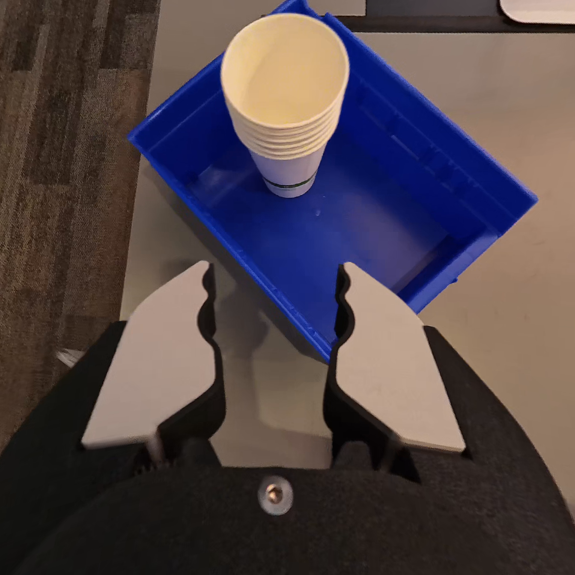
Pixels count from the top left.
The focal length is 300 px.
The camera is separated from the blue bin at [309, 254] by 13.7 inches.
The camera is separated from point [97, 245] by 43.5 inches.
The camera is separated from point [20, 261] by 43.5 inches.
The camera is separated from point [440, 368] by 3.1 inches.
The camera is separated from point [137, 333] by 3.4 inches.
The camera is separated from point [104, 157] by 45.1 inches.
